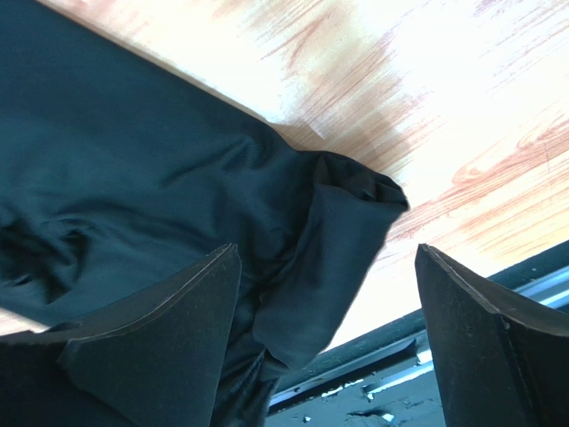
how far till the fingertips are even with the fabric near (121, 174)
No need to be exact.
Only counting the approach direction, the fabric near (121, 174) is forward of the fingertip plane by 8cm.
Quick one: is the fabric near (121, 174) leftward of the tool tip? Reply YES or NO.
YES.
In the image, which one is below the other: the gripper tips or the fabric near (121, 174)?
The gripper tips appear below the fabric near (121, 174) in the image.
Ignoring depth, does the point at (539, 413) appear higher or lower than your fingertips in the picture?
In the picture, the point at (539, 413) appears lower than the fingertips.
